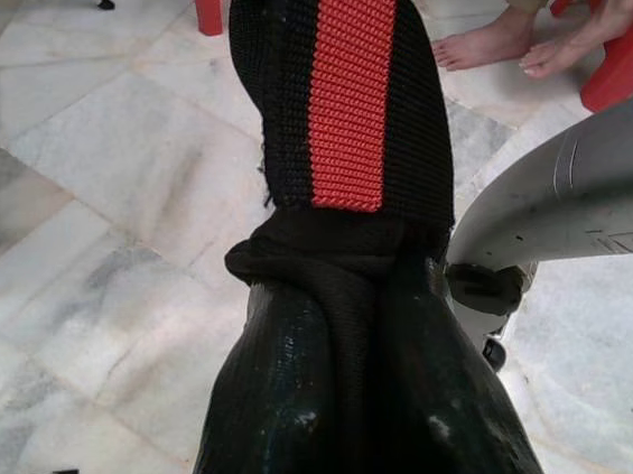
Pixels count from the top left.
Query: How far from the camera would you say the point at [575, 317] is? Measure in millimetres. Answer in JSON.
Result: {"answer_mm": 860}
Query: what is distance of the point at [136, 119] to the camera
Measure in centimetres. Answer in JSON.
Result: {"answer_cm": 101.6}
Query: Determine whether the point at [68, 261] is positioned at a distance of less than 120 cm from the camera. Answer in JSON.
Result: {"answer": true}
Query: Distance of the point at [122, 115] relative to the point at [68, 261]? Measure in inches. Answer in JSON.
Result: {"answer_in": 13.9}
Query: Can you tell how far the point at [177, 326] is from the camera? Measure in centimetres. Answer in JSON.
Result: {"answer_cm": 83.4}
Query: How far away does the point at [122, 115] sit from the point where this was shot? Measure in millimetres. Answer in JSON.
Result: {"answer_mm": 1021}
